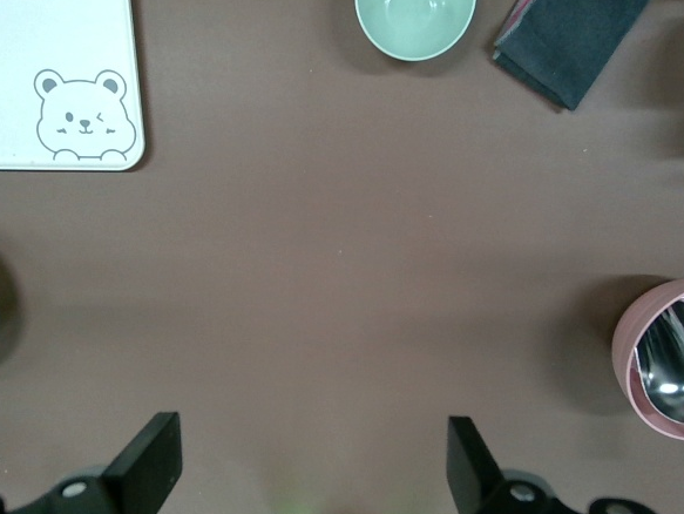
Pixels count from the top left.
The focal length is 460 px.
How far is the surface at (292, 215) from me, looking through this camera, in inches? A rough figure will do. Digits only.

22

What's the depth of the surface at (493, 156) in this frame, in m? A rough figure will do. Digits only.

0.53

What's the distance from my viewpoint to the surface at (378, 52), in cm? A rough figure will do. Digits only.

51

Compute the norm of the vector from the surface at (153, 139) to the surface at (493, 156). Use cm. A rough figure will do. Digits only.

40

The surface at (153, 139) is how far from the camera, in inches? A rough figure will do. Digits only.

21

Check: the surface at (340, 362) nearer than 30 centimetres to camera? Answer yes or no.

No

